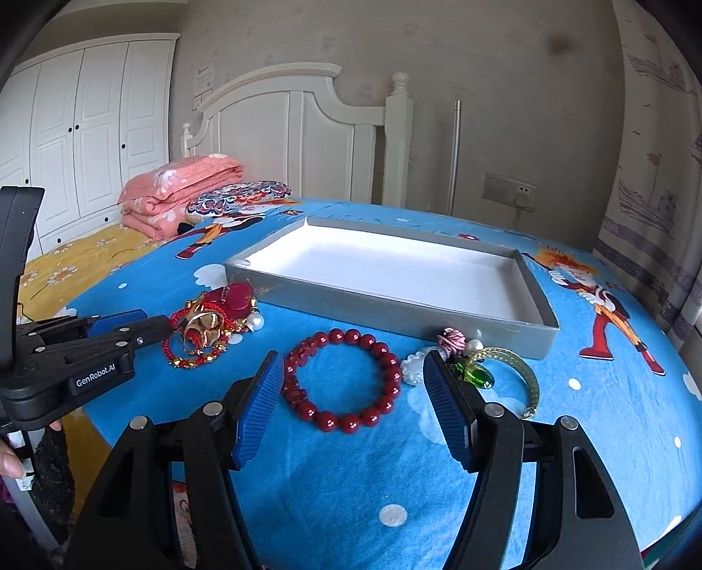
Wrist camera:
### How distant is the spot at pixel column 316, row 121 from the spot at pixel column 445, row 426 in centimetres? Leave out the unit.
108.3

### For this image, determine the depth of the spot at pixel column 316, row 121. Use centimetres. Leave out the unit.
89.3

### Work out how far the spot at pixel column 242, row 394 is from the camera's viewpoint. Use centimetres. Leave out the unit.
7.8

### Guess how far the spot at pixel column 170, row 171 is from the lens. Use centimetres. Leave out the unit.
86.0

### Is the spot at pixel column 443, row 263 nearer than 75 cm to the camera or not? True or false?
true

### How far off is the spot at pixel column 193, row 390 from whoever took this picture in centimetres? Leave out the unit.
14.5

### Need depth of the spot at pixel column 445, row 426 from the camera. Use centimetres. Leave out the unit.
8.2

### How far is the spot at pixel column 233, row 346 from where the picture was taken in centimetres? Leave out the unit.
18.6

